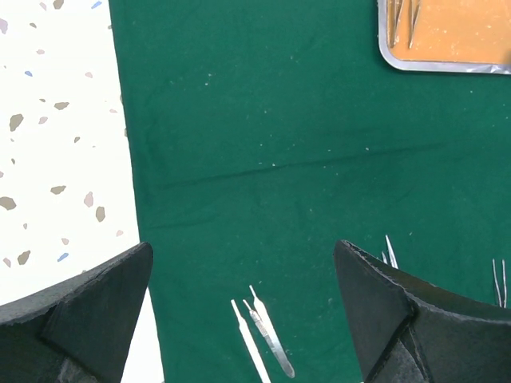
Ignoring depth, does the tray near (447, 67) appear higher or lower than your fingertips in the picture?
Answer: higher
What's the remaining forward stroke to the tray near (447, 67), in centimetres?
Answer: 33.6 centimetres
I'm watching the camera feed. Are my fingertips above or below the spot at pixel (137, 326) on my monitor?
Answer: above
